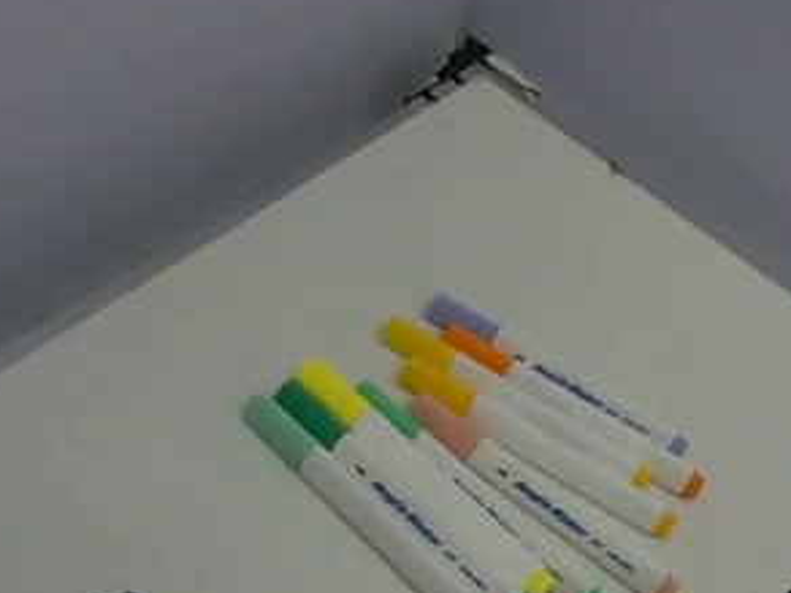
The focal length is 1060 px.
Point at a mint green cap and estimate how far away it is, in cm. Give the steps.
Pixel: (264, 412)
Opposite edges: (249, 400), (304, 456)
Apparent size = √((304 - 249)² + (456 - 400)²) = 78 px
True size ≈ 2.9 cm
Depth = focal length × true size / apparent size = 1060 × 2.9 / 78 = 39.4 cm
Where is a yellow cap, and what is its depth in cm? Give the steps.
Pixel: (318, 377)
Opposite edges: (305, 363), (360, 419)
Apparent size = √((360 - 305)² + (419 - 363)²) = 78 px
True size ≈ 3.0 cm
Depth = focal length × true size / apparent size = 1060 × 3.0 / 78 = 40.8 cm
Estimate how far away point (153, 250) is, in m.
0.454
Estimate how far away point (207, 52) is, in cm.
40.9
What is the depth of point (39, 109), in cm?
35.1
